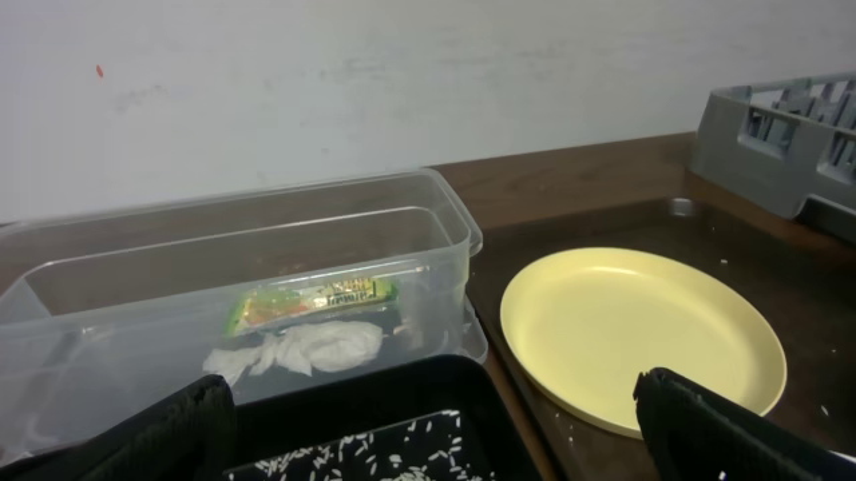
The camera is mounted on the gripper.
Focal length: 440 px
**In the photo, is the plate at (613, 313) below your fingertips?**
No.

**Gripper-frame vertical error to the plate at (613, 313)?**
Go 0.130 m down.

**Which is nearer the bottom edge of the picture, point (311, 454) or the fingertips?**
Point (311, 454) is nearer the bottom of the picture than the fingertips.

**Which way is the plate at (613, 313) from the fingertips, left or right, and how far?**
About 0.144 m right, I think.

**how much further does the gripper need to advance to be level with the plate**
0.212 m or so.

